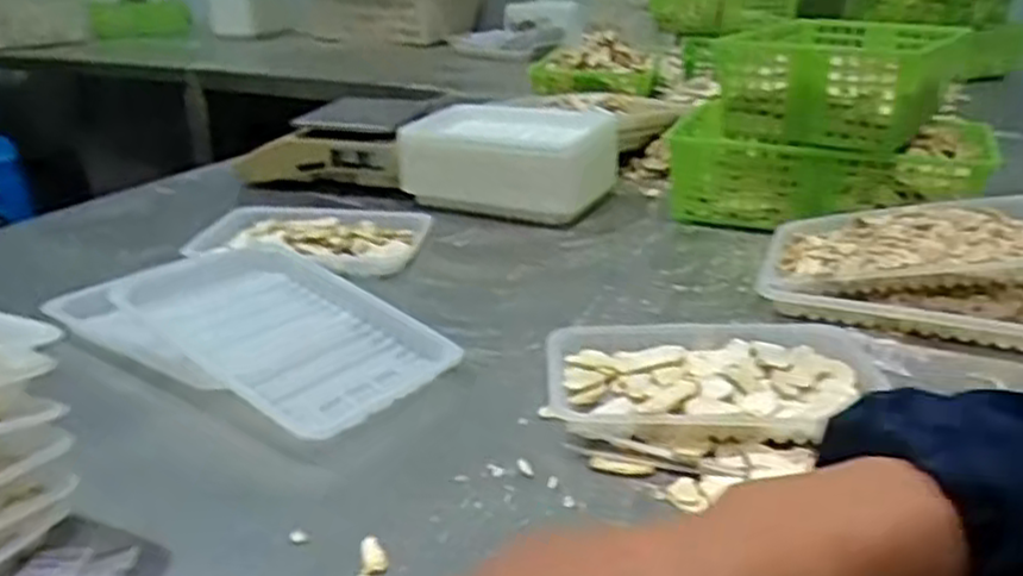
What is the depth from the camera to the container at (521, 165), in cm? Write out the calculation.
Edges: (397, 155), (617, 172)
Physical size across the line of sight ≈ 27.6 cm
Size in pixels = sqrt((617 - 397)^2 + (172 - 155)^2) = 221 px
Focal length ≈ 860 px
Distance from the camera = focal length * physical size / size in pixels = 860 * 27.6 / 221 = 107.4 cm
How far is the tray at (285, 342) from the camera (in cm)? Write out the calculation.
Edges: (110, 291), (462, 356)
Physical size across the line of sight ≈ 28.1 cm
Size in pixels = sqrt((462 - 110)^2 + (356 - 291)^2) = 358 px
Distance from the camera = focal length * physical size / size in pixels = 860 * 28.1 / 358 = 67.5 cm
